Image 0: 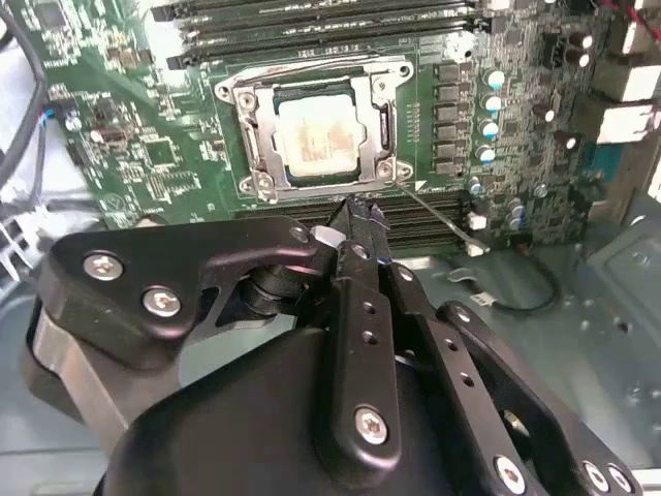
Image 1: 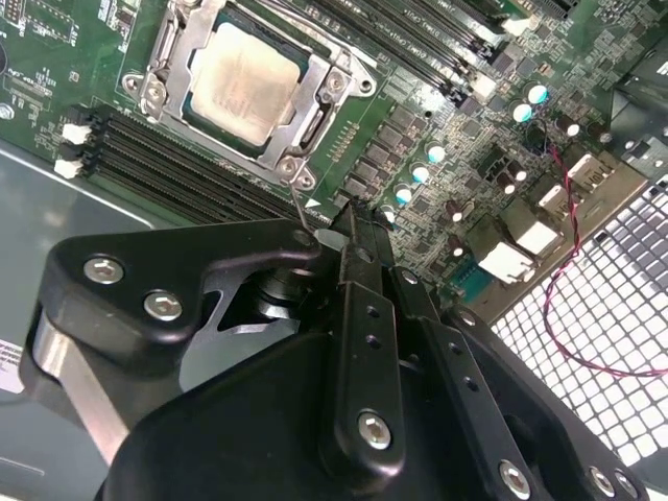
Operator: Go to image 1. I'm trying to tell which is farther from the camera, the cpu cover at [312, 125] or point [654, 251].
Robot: The cpu cover at [312, 125] is the farther one.
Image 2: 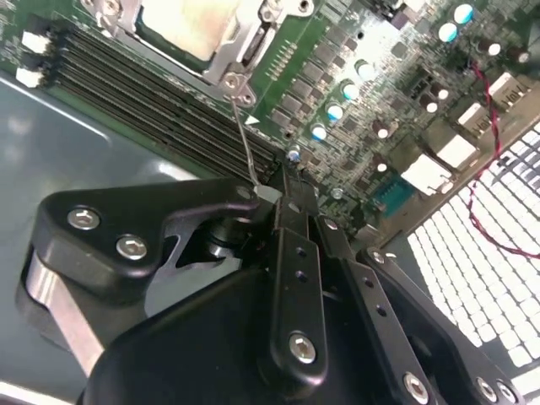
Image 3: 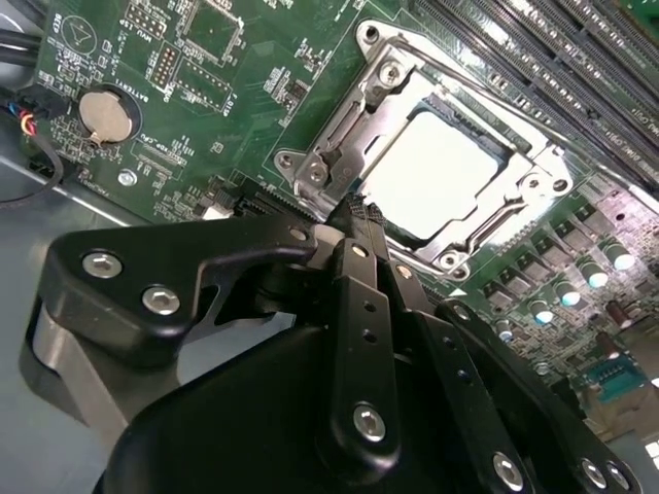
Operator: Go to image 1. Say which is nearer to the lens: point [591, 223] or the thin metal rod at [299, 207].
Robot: Pretty sure it's point [591, 223].
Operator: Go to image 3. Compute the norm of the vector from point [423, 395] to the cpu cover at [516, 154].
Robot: Approximately 10.4 centimetres.
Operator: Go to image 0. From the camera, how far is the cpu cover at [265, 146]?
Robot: Roughly 22.4 centimetres.
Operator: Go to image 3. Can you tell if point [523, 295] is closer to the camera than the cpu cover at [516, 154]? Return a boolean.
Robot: false
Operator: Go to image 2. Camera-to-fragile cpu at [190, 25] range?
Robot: About 16.6 centimetres from the camera.
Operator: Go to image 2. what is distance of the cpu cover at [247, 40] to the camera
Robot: 17.0 centimetres, roughly.
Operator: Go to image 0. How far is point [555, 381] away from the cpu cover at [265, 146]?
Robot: About 18.6 centimetres, straight-line.
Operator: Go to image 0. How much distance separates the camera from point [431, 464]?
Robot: It's roughly 6.8 centimetres from the lens.
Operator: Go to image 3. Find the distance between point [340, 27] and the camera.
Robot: The depth is 13.5 centimetres.
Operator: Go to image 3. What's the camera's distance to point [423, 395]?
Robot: Somewhere near 8.3 centimetres.
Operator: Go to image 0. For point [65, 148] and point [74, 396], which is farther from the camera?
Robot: Point [65, 148] sits farther back.
